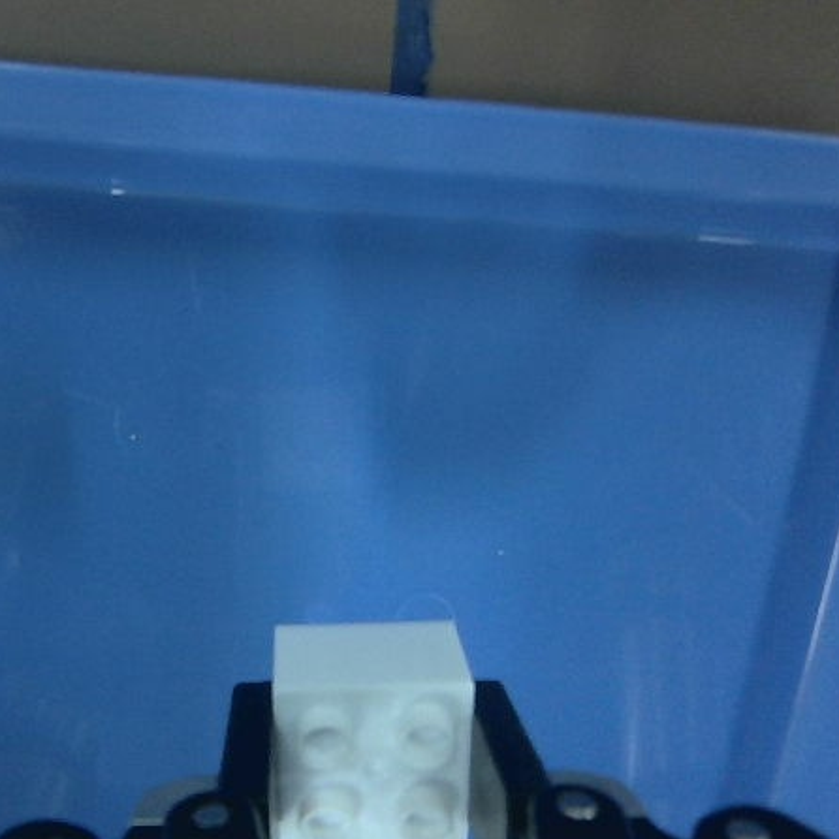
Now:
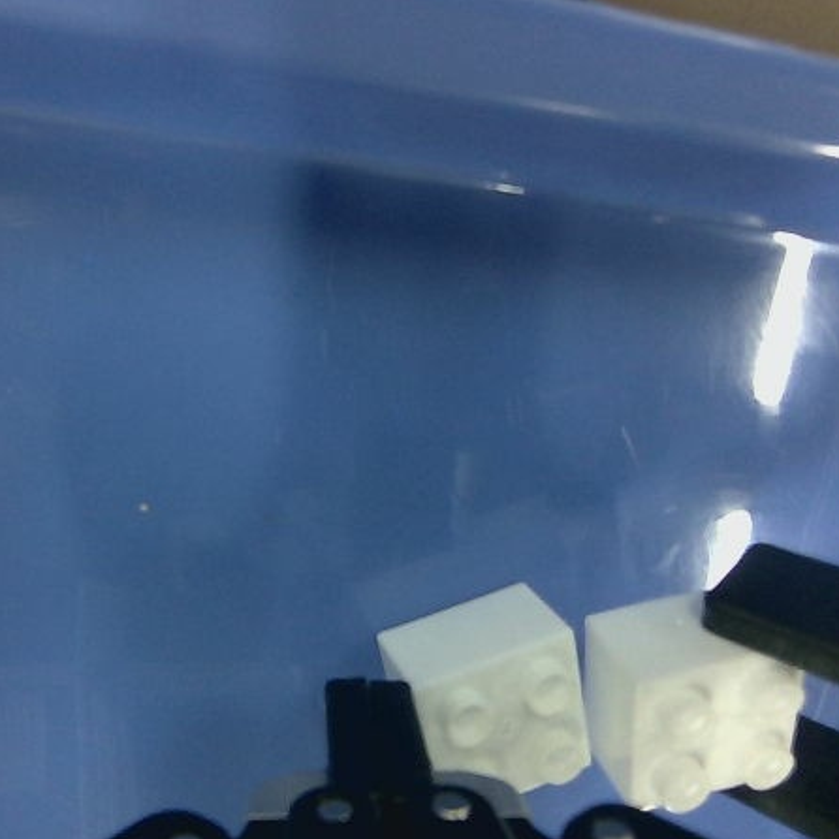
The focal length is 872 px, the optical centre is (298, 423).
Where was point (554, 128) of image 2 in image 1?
[366, 170]
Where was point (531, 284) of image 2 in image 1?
[407, 279]
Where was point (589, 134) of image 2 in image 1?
[393, 172]
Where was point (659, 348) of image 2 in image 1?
[521, 324]
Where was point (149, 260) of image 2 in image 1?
[126, 271]
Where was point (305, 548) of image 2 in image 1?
[251, 473]
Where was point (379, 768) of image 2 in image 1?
on the gripper
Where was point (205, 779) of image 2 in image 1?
[192, 644]
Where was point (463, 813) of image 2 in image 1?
on the gripper
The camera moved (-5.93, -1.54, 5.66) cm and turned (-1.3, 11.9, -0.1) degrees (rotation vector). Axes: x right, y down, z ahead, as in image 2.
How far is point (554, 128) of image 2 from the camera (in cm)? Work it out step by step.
In image 1: (366, 170)
Lens distortion: small
Without the rotation = (366, 170) rotated by (1.3, -11.9, 0.1) degrees = (184, 147)
Parallax in x = 184 − 554 = -370 px
Pixels from centre = 184 − 298 = -114 px
Depth = (focal length × move right − pixels from centre × move ahead) / parallax = (872 × (-5.93) − (-114) × 5.66) / (-370) = (-5170.96 − (-645.24)) / (-370) = -4525.72 / (-370) = 12.2 cm
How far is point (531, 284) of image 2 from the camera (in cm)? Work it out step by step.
In image 1: (407, 279)
Lens distortion: small
Without the rotation = (407, 279) rotated by (1.3, -11.9, 0.1) degrees = (225, 259)
Parallax in x = 225 − 531 = -306 px
Pixels from centre = 225 − 298 = -73 px
Depth = (focal length × move right − pixels from centre × move ahead) / parallax = (872 × (-5.93) − (-73) × 5.66) / (-306) = (-5170.96 − (-413.18)) / (-306) = -4757.78 / (-306) = 15.5 cm
